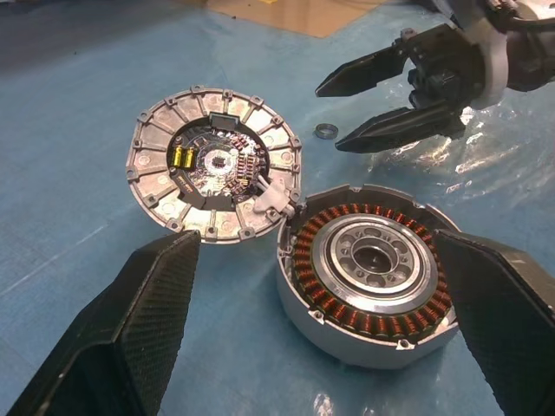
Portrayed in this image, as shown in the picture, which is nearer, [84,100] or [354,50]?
[84,100]

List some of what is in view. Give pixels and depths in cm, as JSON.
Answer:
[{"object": "silvery rotor", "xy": [375, 260], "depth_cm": 16.4}]

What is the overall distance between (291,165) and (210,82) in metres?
0.23

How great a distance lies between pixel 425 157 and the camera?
280mm

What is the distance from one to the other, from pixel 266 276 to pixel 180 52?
34.0 cm

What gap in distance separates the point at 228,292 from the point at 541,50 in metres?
0.24

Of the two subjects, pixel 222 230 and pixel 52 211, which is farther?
pixel 52 211

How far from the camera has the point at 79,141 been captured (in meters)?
0.28

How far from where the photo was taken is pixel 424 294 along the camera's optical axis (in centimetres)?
14.9

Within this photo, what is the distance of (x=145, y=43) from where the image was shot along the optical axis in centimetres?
43.6

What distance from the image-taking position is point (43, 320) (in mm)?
170

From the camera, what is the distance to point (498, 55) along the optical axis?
0.679ft

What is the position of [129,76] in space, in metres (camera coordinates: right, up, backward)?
(-0.160, 0.144, -0.367)

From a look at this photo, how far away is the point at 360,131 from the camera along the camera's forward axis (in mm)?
240

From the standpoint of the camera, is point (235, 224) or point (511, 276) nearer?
point (511, 276)

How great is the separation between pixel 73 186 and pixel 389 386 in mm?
234

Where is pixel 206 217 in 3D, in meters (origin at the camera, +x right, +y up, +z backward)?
(-0.034, -0.004, -0.162)

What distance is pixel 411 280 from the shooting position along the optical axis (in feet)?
0.50
